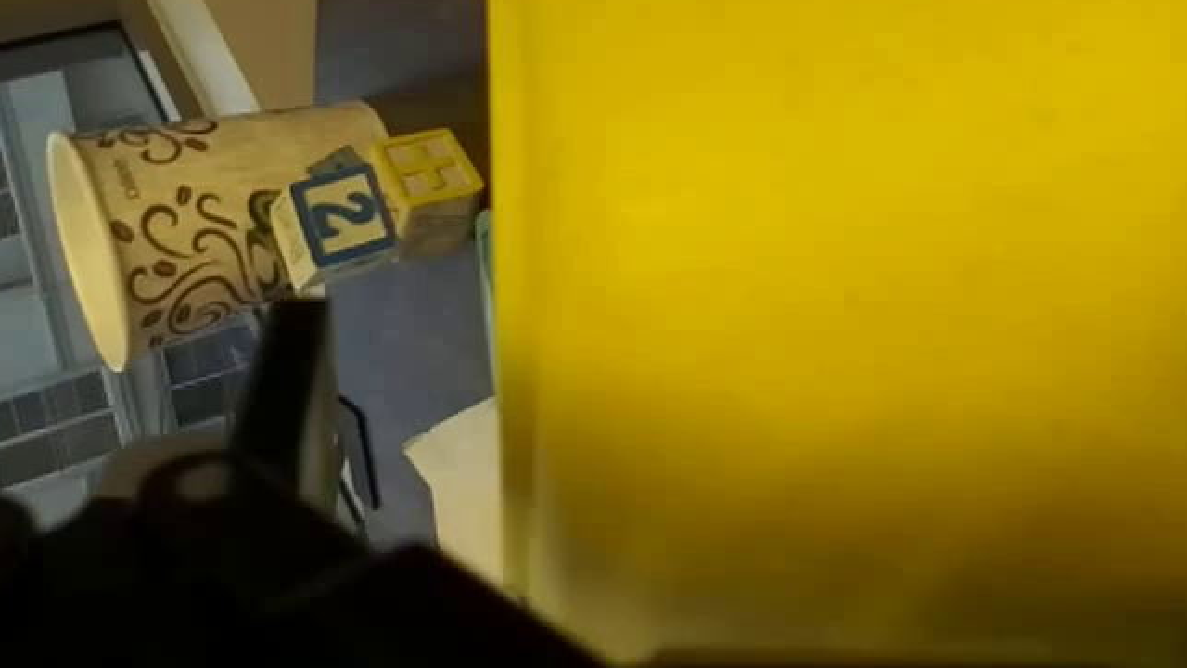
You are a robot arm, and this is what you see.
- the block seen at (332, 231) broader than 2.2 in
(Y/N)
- N
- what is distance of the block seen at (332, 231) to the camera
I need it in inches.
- 17.2 in
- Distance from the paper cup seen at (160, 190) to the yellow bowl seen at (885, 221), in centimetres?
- 35.6 cm
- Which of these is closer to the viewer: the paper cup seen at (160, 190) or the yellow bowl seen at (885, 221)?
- The yellow bowl
